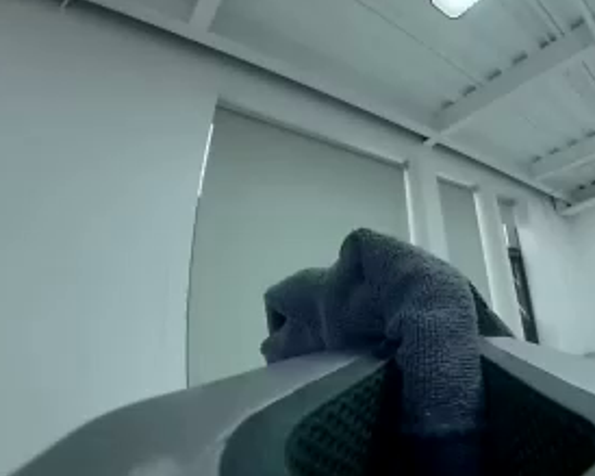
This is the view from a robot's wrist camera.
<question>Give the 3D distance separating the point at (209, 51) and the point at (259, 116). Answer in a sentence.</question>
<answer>Going straight from the point at (209, 51) to the point at (259, 116) covers 0.5 m.</answer>
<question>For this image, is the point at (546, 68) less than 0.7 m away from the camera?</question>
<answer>no</answer>
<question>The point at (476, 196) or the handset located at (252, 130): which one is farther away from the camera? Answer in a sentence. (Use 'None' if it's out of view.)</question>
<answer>None</answer>
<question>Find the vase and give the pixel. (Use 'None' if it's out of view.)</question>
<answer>None</answer>
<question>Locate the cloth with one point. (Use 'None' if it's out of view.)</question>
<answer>(413, 322)</answer>
